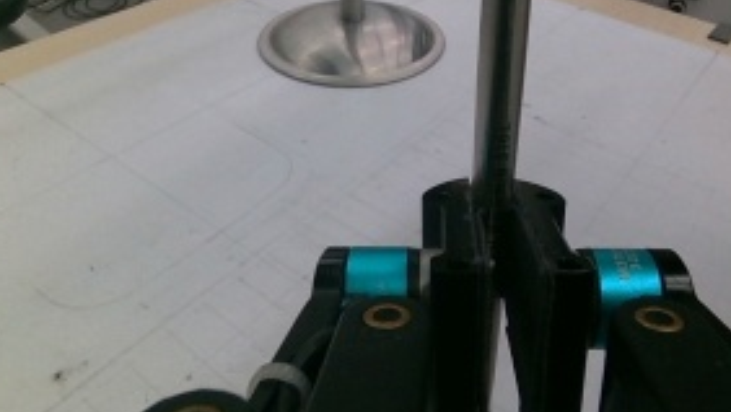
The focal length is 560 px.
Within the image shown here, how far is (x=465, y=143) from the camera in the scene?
35.5cm

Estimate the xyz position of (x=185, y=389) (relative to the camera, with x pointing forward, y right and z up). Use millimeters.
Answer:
(239, -72, -75)

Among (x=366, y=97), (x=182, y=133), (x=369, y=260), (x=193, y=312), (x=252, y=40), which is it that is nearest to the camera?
(x=369, y=260)

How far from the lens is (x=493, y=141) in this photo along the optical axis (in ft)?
0.302

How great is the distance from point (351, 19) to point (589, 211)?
9.68 inches

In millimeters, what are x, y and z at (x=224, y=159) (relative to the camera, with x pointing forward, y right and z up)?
(349, -83, 28)

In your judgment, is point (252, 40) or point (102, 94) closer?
point (102, 94)

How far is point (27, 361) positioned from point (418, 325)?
239mm

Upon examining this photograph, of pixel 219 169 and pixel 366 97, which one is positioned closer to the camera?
pixel 219 169

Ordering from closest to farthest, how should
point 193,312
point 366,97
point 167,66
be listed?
point 193,312 < point 366,97 < point 167,66

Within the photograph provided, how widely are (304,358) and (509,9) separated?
5.9 centimetres

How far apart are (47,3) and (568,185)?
219.9 cm

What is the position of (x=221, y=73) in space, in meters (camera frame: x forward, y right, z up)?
(0.424, -0.103, 0.096)

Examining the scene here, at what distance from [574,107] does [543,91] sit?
0.089ft

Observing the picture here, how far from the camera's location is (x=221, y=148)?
14.02 inches

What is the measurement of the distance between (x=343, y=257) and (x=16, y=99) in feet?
1.292

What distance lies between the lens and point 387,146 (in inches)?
13.99

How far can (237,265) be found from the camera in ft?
0.940

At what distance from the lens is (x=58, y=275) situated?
0.287 meters

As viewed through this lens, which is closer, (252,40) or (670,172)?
(670,172)

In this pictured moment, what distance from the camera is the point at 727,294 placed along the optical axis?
0.855 ft

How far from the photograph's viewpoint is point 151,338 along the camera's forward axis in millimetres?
258

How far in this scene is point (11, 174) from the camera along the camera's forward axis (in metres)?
0.343
